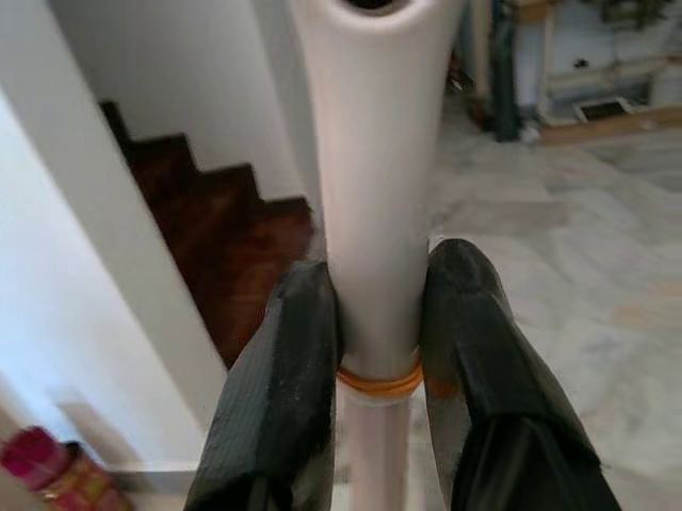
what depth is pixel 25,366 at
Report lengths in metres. It's 0.789 metres away.
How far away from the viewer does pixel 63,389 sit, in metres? The camera is 0.808 metres from pixel 63,389.
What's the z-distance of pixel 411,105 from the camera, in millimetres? Close to 66 millimetres.
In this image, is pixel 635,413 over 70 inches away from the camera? No.
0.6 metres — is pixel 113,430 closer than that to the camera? No.
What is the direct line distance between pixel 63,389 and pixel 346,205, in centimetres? roughly 93.8 centimetres
